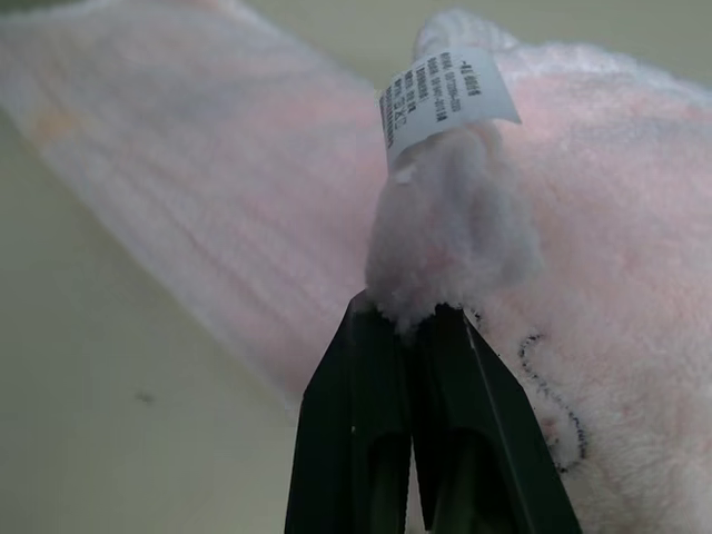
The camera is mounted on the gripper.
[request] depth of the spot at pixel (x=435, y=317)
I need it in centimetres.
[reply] 6.8
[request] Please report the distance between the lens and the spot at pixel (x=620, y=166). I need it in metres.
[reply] 0.114
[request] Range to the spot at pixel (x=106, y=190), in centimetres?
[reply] 17.5
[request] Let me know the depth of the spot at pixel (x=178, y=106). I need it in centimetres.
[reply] 20.0
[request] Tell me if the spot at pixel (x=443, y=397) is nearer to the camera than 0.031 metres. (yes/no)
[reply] no
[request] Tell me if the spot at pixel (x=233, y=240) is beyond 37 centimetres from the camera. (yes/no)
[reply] no
